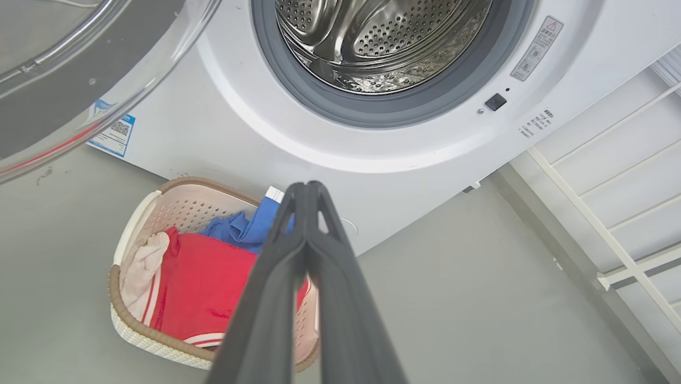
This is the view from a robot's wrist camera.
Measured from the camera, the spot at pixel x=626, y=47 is 39.0 centimeters away.
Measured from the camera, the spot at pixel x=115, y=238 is 50.3 centimeters away.
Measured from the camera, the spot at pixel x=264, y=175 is 57.0 centimeters away.
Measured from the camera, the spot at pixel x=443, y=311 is 91.7 centimeters away.
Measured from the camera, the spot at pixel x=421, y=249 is 102.1 centimeters away.
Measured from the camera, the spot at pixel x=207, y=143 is 51.8 centimeters away.
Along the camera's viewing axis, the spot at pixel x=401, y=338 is 77.6 centimeters out.
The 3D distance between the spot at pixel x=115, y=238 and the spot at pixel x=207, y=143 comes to 21.5 centimeters.
